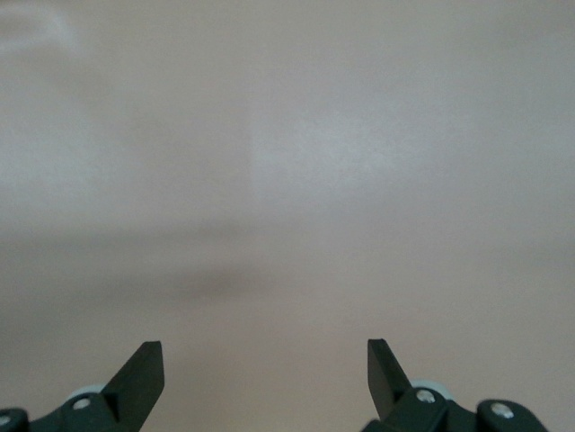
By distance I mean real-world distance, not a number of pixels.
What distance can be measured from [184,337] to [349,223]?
35.4 cm

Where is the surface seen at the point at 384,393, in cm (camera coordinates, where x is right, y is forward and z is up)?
(3.3, 12.1, -6.2)

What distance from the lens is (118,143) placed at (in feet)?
1.907

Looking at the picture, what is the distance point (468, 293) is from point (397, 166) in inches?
10.39

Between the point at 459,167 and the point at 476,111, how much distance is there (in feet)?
0.327

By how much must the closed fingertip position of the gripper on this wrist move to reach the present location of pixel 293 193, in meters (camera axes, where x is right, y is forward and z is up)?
(0.017, 0.433, 0.100)

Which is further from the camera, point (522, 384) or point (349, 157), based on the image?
point (522, 384)

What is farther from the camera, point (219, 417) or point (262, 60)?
point (219, 417)

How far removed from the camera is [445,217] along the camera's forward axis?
0.607 meters

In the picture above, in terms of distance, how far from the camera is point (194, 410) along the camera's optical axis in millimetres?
623

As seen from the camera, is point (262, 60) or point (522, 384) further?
point (522, 384)

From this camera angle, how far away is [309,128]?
587 millimetres

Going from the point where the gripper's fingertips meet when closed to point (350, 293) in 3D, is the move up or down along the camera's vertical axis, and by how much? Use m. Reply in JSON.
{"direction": "down", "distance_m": 0.075}

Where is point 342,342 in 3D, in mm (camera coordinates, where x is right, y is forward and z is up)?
(95, 621, -223)

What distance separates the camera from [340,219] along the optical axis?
60.3cm

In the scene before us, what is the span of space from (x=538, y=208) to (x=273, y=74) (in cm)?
51.8

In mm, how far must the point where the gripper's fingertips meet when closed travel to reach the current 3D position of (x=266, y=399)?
535

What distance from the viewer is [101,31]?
0.564 m

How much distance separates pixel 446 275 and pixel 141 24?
2.201 feet

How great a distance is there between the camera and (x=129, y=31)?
565mm

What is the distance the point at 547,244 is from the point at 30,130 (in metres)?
0.916

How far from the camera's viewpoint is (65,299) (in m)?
0.602

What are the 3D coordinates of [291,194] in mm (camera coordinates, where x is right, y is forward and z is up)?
(3, 597, 39)

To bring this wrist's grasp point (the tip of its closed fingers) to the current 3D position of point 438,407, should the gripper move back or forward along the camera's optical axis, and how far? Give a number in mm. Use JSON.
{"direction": "back", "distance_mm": 65}

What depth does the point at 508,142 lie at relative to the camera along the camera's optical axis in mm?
597
